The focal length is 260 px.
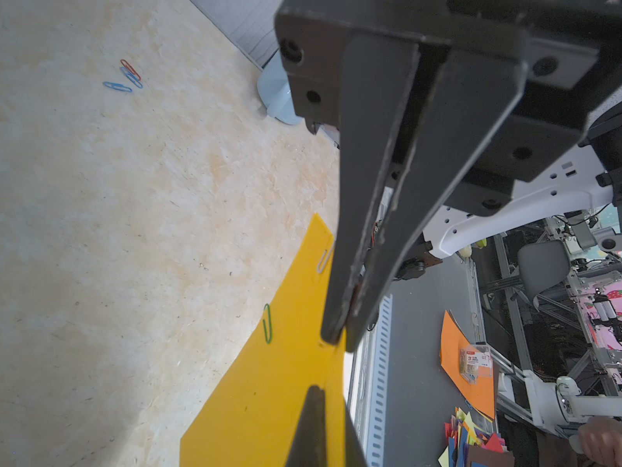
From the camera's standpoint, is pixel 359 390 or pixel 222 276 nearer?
pixel 222 276

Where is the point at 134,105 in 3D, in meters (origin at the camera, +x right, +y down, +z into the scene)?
(-0.216, -0.146, 0.333)

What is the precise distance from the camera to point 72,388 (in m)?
0.212

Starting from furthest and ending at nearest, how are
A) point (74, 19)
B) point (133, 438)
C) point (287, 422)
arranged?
point (74, 19) > point (133, 438) > point (287, 422)

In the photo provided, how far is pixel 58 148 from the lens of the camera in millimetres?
267

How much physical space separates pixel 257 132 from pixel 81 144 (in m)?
0.237

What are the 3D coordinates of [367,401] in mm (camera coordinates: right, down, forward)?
(88, 247, 395)

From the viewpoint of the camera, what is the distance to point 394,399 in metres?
0.432

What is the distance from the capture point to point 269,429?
0.360 feet

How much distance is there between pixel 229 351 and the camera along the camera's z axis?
29.8cm

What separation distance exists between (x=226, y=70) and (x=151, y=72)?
0.129 meters

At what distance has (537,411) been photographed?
0.747 m

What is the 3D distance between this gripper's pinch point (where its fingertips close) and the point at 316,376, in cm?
0.6

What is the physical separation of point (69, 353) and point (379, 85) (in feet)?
0.971

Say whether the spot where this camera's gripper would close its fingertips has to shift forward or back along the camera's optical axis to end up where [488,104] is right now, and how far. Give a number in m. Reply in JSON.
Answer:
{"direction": "back", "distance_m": 0.033}

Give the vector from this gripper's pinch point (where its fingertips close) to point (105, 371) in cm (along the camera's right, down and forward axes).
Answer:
(-18.3, 5.8, 13.5)

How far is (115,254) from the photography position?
10.38 inches

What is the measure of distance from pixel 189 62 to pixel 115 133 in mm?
177

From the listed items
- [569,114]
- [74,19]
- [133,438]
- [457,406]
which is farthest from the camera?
[457,406]

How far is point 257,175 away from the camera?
0.419 meters

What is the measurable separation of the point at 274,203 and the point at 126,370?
268mm

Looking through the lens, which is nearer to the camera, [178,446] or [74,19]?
[178,446]

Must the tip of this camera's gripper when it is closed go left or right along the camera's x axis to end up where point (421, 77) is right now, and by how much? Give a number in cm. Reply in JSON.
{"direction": "right", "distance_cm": 2.5}

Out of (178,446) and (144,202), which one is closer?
(178,446)

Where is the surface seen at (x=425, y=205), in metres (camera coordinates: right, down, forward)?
(0.032, -0.007, 0.073)

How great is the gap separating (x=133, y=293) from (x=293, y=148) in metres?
0.344

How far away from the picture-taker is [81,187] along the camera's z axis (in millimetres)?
267
